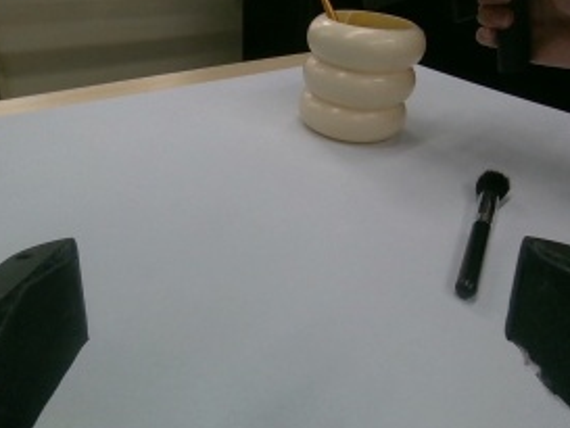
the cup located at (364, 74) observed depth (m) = 0.389
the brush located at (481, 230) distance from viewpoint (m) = 0.306
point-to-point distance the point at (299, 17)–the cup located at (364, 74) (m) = 1.076
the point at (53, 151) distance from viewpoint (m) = 0.351
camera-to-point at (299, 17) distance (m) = 1.360
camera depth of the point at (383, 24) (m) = 0.435
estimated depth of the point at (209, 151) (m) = 0.380
